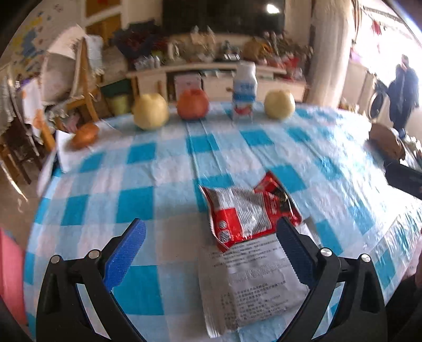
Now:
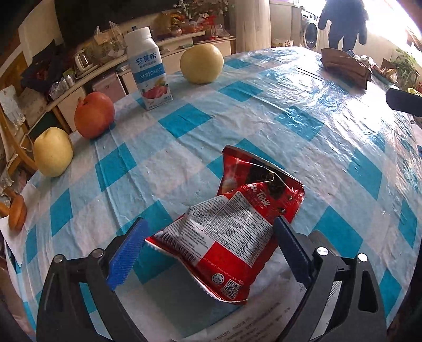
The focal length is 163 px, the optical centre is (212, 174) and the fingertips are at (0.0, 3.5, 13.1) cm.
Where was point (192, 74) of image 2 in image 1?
[270, 110]
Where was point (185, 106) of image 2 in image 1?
[259, 130]
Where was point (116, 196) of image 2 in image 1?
[200, 160]
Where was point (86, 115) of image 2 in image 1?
[192, 102]
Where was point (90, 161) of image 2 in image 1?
[180, 133]
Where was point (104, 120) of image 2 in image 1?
[201, 112]
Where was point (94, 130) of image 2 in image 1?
[191, 115]
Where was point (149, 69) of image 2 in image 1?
[246, 95]
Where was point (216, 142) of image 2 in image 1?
[273, 159]
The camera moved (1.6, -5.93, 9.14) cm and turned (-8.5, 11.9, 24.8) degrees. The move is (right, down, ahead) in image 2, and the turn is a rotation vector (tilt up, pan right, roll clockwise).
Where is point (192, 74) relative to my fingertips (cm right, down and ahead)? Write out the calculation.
Match in image 1: (270, 110)
Lens distortion: too large to triangulate
Estimated depth ≈ 24.5 cm
Right of the camera ≈ -3.4 cm
Down from the camera ≈ -17.5 cm
Offset = (right, down, depth) - fingertips = (-3.4, -17.5, 24.5) - (0.0, 3.5, 13.1) = (-3.4, -21.0, 11.4) cm
Between the fingers? no
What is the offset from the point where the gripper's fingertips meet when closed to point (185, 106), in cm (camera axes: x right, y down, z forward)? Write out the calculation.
Match in image 1: (259, 130)
Lens distortion: too large to triangulate
Estimated depth ≈ 22.6 cm
Right of the camera ≈ -4.0 cm
Down from the camera ≈ -10.1 cm
Offset = (right, down, depth) - fingertips = (-4.0, -10.1, 22.6) - (0.0, 3.5, 13.1) = (-4.0, -13.6, 9.5) cm
Between the fingers? no
